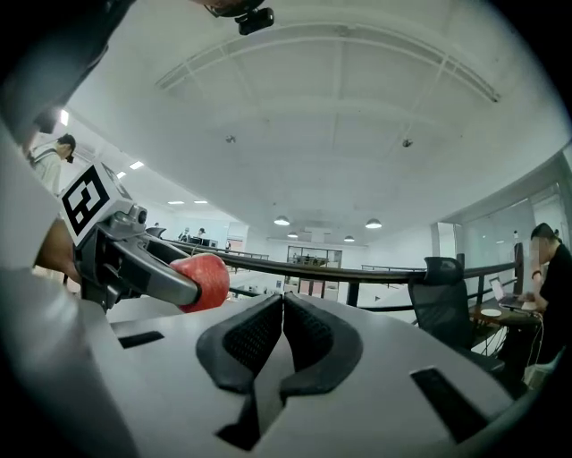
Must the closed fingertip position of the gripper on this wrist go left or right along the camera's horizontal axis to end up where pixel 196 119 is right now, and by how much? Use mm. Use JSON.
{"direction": "left", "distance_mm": 1869}

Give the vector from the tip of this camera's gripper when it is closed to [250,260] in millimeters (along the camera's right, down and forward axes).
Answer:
(-217, 173, 733)

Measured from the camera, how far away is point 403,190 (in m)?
3.32

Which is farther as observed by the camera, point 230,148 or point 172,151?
point 230,148

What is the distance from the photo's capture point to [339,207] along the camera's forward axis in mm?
5129

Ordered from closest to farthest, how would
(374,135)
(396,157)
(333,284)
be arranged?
1. (374,135)
2. (396,157)
3. (333,284)

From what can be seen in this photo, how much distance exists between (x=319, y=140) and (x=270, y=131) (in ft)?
3.53

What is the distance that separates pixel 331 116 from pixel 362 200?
327.5 cm

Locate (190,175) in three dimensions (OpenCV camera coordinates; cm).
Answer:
(-230.0, -121.8, 277.8)

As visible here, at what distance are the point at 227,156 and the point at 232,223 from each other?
322.7 centimetres

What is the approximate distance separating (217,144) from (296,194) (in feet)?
9.60

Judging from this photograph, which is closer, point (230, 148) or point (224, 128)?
point (224, 128)

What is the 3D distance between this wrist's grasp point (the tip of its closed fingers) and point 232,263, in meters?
0.85

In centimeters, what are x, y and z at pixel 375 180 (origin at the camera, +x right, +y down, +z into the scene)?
(261.6, -131.8, 336.1)

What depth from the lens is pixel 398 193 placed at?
362.9 cm

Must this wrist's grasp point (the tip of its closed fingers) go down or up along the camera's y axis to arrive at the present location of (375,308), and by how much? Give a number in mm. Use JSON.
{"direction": "down", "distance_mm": 443}

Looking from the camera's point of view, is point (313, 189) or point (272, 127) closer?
point (272, 127)

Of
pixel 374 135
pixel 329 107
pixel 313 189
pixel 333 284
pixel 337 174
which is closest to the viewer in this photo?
pixel 329 107

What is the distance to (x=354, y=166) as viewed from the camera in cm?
311.3

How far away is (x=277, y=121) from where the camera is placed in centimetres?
226.4

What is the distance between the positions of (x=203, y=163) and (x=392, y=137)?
14.426 ft

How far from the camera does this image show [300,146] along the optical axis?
280.8 centimetres

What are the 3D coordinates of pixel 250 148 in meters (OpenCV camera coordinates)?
(-0.840, -1.888, 2.953)

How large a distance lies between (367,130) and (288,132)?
1625mm

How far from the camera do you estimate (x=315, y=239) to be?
6130mm

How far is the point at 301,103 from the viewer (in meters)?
1.87

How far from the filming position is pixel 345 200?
15.092 feet
